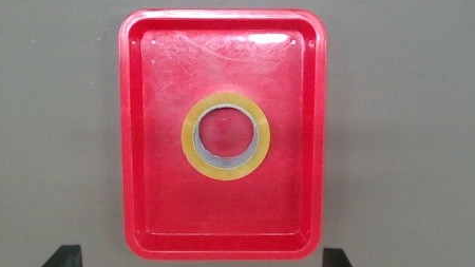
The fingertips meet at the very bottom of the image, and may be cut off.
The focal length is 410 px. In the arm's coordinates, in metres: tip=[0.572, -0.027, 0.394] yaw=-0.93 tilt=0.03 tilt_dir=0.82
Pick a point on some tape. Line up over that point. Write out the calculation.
Tape: at (226, 137)
Going straight down, the gripper lands at: (225, 128)
Gap right in the image ≈ 0.001 m
Gap up in the image ≈ -0.012 m
Image right, in the arm's axes = (cos(yaw), sin(yaw)) = (cos(-0.93), sin(-0.93)) = (0.598, -0.802)
Image up, in the arm's axes = (-sin(yaw), cos(yaw)) = (0.802, 0.598)
Move = gap right * image right + gap up * image up = 0.001 * (0.598, -0.802) + (-0.012) * (0.802, 0.598) = (-0.009, -0.008) m
Goal = tip + move = (0.572, -0.027) + (-0.009, -0.008) = (0.563, -0.035) m
Distance to move = sqrt((-0.009)^2 + (-0.008)^2) = 0.012 m
Already lined up (within 0.02 m)? 0.012 < 0.02, so yes
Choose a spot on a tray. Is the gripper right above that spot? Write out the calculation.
Tray: at (146, 203)
Going straight down, the gripper lands at: (225, 128)
Gap right in the image ≈ -0.112 m
Gap up in the image ≈ -0.104 m
Image right, in the arm's axes = (cos(yaw), sin(yaw)) = (cos(-0.93), sin(-0.93)) = (0.598, -0.802)
Image up, in the arm's axes = (-sin(yaw), cos(yaw)) = (0.802, 0.598)
Move = gap right * image right + gap up * image up = -0.112 * (0.598, -0.802) + (-0.104) * (0.802, 0.598) = (-0.150, 0.028) m
Goal = tip + move = (0.572, -0.027) + (-0.150, 0.028) = (0.422, 0.001) m
Distance to move = sqrt((-0.150)^2 + 0.028^2) = 0.153 m
Lined up (within 0.02 m)? 0.153 >= 0.02, so no
